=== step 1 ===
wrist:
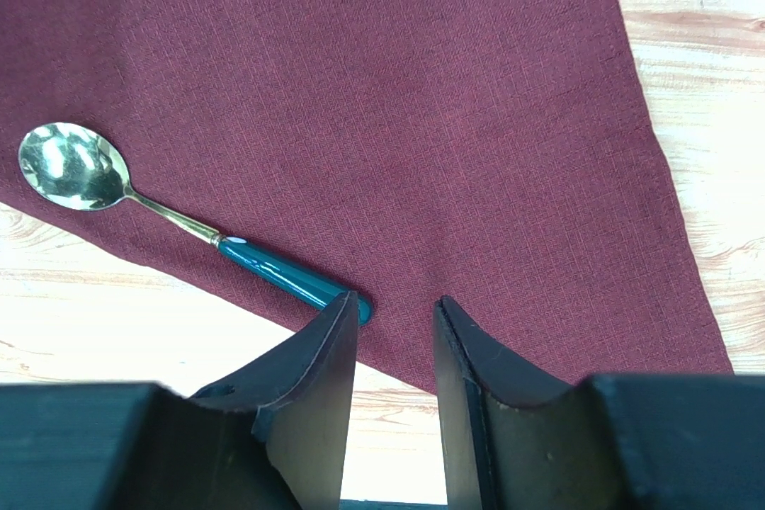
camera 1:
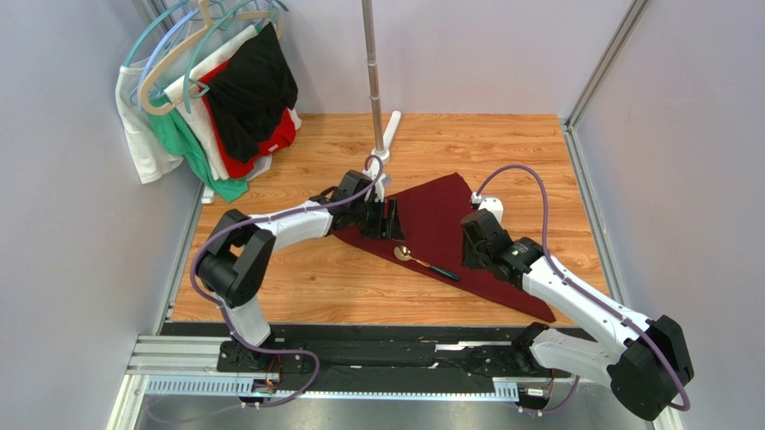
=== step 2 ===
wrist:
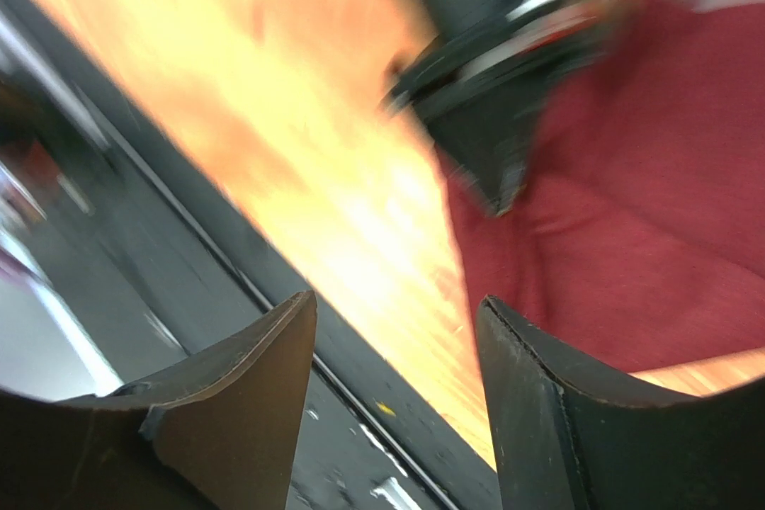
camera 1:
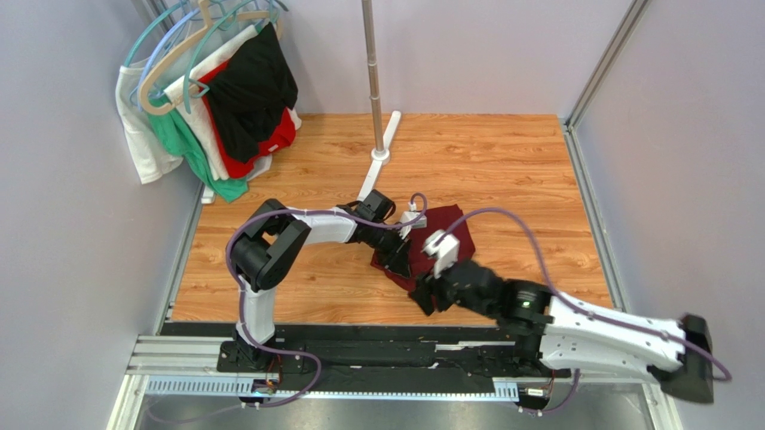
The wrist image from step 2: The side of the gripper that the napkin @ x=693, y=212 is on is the right.
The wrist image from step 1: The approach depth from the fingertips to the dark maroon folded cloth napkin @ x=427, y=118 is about 105 mm.
